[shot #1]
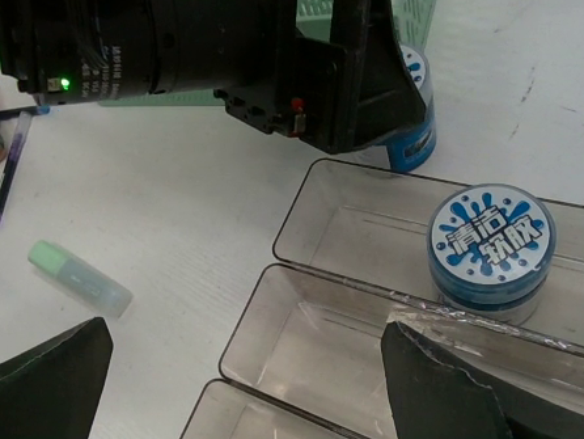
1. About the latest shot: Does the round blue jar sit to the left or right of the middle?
right
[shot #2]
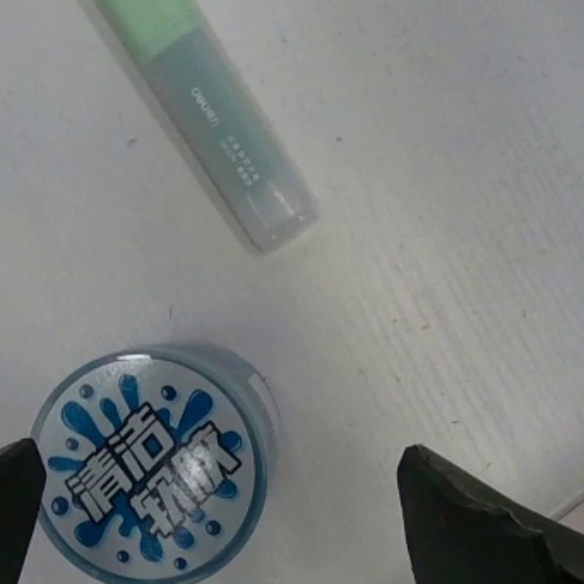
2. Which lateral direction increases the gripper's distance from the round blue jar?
right
